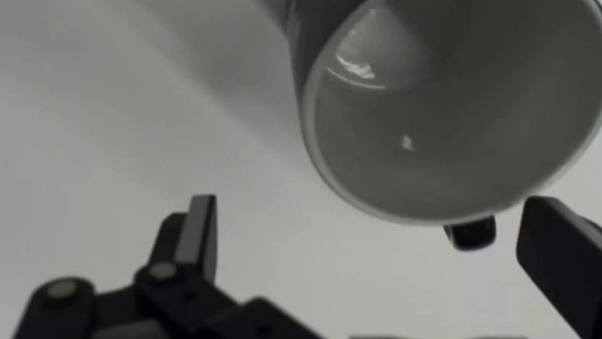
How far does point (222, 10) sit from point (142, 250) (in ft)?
0.480

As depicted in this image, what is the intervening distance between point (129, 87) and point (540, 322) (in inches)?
10.97

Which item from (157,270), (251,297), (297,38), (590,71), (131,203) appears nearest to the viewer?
(157,270)

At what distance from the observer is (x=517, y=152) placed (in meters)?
0.179

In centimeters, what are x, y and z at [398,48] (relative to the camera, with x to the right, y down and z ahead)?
(4.3, -5.3, 24.7)

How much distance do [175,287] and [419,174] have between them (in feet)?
0.359

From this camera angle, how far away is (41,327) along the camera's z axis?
0.095m

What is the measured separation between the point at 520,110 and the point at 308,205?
0.137 metres

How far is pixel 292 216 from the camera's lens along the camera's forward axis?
0.300m

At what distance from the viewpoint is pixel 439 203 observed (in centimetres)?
18.4

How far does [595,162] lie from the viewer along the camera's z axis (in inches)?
11.36

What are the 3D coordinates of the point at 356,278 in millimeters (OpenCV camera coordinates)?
(32, 63, 327)

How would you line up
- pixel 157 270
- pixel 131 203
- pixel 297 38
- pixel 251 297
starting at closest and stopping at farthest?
pixel 157 270 → pixel 297 38 → pixel 131 203 → pixel 251 297

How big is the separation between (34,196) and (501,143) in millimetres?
227

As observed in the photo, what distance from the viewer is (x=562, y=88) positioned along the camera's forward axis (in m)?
0.168

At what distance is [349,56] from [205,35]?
0.211ft

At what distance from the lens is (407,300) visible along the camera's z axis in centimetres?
34.0

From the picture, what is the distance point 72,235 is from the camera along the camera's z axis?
0.982 ft

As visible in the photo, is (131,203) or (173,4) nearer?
(173,4)

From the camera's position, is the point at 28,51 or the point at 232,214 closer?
the point at 28,51

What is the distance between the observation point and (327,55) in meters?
0.145

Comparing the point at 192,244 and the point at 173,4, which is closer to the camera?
the point at 192,244

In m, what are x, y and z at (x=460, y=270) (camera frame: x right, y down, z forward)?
(0.091, 0.058, 0.328)
